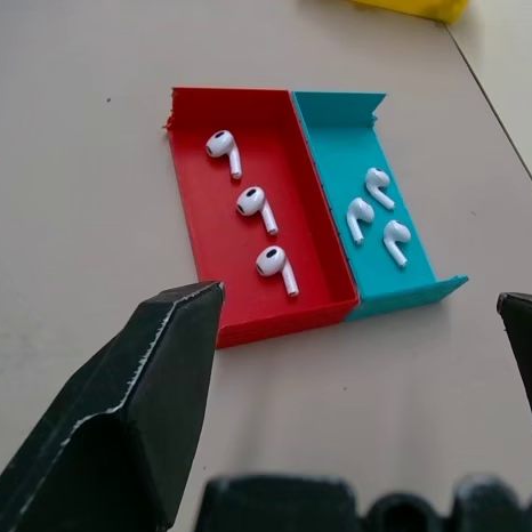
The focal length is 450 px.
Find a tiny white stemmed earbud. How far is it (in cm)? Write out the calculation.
Location: (376, 179)
Edge pixels: (374, 168), (382, 204)
Size in pixels = √((382 - 374)² + (204 - 168)²) = 37 px
True size ≈ 2.5 cm
Distance from the camera = focal length × true size / size in pixels = 450 × 2.5 / 37 = 30.4 cm
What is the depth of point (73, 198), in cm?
24.2
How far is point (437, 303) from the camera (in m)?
0.29
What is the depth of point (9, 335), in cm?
20.2
